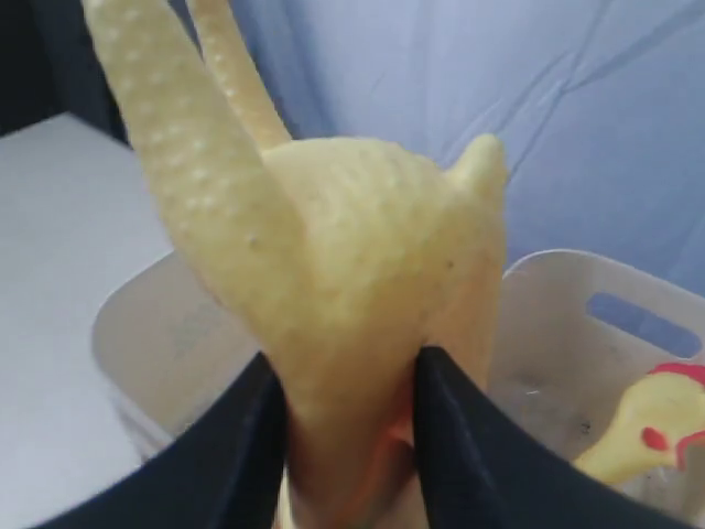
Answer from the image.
Q: How big is the depth gap between the point at <680, 269> and the point at <605, 327> (centimeters)?
A: 9.4
Q: I'd like to know which is nearer the camera: the point at <130, 257> or the point at <184, 455>.
A: point at <184, 455>
Q: distance camera the point at <437, 498>
Report lengths in centimeters.
A: 9.4
Q: Which is the far one, the point at <66, 505> or the point at <606, 443>?
A: point at <66, 505>
Q: Please determine how far apart the point at <437, 498> and the point at <184, 455> are. Report lengths in centimeters.
A: 4.5
